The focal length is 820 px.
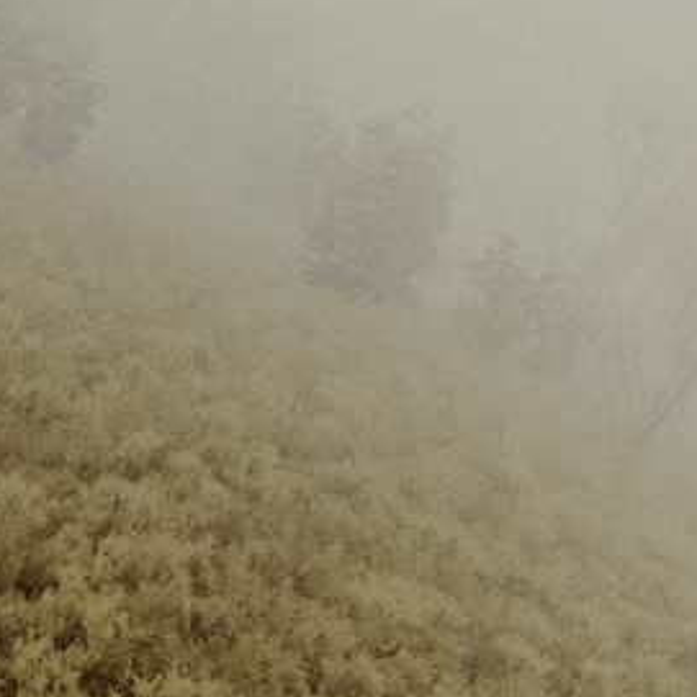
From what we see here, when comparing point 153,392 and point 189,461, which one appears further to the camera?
point 153,392

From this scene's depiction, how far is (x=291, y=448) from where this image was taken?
1079cm

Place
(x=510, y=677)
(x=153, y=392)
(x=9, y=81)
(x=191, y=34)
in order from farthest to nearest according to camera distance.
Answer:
1. (x=191, y=34)
2. (x=9, y=81)
3. (x=153, y=392)
4. (x=510, y=677)

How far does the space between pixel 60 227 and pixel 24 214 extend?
1.57 metres

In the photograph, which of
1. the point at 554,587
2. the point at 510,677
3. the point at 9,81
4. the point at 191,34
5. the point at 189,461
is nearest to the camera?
the point at 510,677

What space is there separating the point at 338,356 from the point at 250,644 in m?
11.5

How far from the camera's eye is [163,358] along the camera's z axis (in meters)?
12.8

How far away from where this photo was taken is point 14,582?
6057mm

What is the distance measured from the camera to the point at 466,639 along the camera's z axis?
313 inches

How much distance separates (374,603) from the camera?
287 inches

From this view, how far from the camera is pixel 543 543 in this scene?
11.5 metres

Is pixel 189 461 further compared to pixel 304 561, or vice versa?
pixel 189 461

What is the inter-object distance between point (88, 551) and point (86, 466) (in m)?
1.85

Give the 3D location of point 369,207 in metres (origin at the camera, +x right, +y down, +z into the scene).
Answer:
(0.52, -4.28, 25.09)

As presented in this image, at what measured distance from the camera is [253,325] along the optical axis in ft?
49.7

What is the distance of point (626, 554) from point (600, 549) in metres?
0.38

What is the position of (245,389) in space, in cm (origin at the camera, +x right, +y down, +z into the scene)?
(-151, 59, 1171)

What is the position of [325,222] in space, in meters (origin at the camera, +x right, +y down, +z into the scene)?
(-0.84, -4.04, 26.45)

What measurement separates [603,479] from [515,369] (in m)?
10.1

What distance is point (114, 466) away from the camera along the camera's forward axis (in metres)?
8.38

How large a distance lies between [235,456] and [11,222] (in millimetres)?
9786

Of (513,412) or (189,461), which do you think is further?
(513,412)

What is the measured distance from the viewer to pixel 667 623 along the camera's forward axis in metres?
9.98
